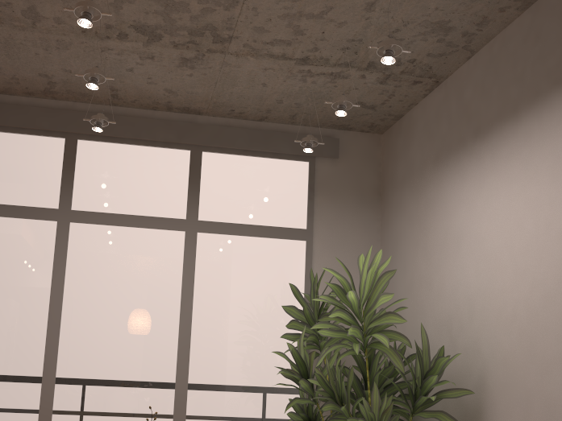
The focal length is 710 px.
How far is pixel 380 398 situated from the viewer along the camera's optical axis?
15.4ft

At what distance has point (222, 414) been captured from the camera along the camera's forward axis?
5556 mm

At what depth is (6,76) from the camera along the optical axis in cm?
532

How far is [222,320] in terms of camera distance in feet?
18.7

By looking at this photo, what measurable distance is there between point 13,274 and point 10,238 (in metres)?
0.28

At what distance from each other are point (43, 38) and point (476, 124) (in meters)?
2.87

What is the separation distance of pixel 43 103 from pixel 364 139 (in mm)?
2735

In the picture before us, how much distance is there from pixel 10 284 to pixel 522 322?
3730mm

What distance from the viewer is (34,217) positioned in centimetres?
555

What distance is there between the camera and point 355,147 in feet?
20.6

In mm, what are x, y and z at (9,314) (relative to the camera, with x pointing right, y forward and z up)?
(-2094, 5362, -801)

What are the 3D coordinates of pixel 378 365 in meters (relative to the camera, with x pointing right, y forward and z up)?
(0.66, 4.83, -1.05)

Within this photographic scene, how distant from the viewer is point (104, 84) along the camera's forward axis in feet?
17.8

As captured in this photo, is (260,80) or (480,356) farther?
(260,80)

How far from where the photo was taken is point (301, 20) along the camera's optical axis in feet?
14.2

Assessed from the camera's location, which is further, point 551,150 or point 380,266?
point 380,266

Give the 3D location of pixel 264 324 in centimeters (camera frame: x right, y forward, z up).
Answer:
(-13, 578, -94)

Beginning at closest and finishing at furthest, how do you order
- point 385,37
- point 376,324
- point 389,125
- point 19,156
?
1. point 376,324
2. point 385,37
3. point 19,156
4. point 389,125

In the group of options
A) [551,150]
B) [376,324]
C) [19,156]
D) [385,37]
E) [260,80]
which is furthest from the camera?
[19,156]

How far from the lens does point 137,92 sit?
5555 millimetres

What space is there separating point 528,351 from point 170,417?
9.46 feet

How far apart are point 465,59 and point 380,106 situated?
1006 millimetres
